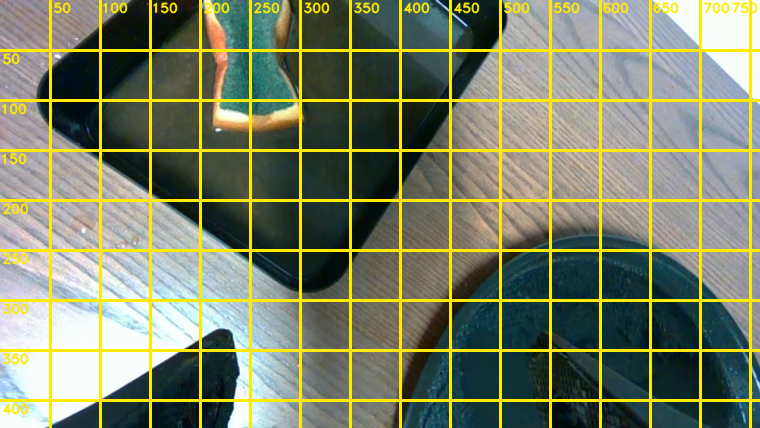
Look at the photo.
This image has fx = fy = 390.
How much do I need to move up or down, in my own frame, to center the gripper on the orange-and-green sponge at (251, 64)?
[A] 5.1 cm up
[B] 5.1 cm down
A
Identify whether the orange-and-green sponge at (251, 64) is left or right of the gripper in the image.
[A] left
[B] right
A
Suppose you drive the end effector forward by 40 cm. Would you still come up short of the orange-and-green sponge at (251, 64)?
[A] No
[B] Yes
A
